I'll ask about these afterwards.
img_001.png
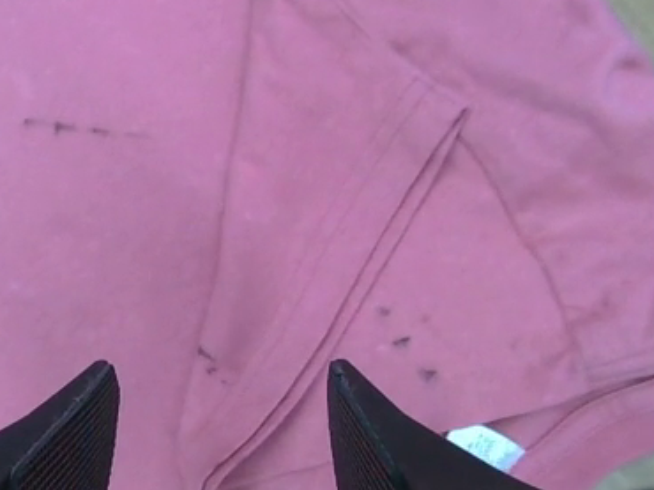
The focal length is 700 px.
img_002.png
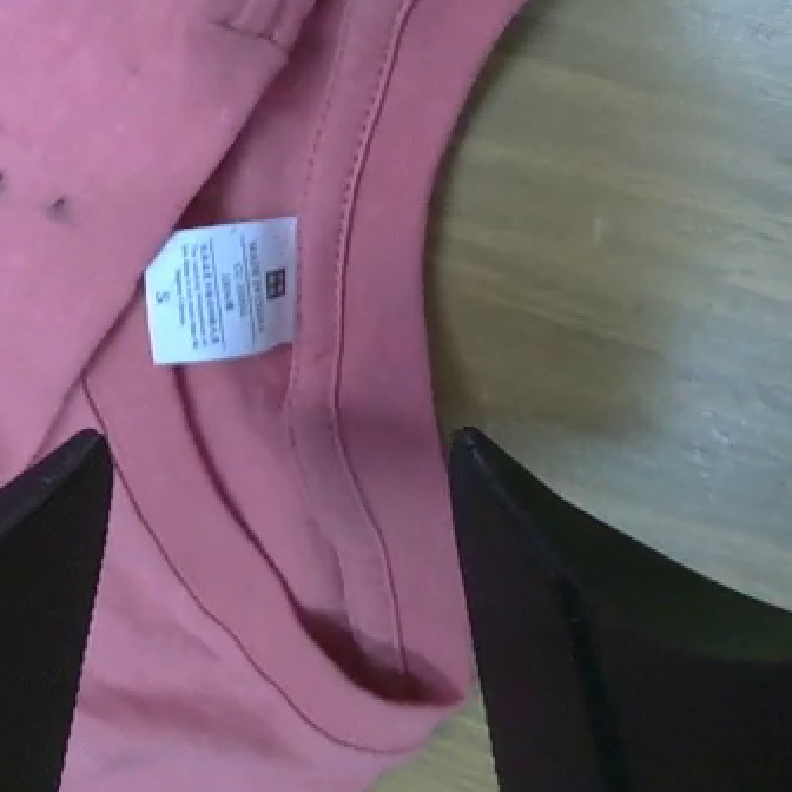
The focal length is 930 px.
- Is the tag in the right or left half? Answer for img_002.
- Left
